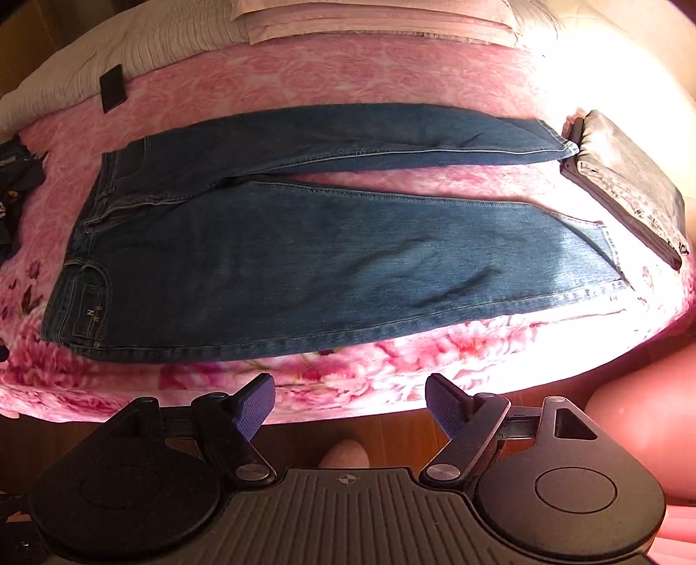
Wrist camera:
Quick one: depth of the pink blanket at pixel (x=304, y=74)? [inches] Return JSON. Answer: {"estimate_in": 22.6}
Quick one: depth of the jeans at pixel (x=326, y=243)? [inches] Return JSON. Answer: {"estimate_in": 15.4}
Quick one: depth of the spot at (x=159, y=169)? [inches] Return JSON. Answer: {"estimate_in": 17.5}
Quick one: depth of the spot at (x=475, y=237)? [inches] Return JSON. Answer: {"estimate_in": 15.7}
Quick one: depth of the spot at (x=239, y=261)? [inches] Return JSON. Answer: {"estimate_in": 14.8}
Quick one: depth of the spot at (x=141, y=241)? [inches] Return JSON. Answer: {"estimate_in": 14.9}
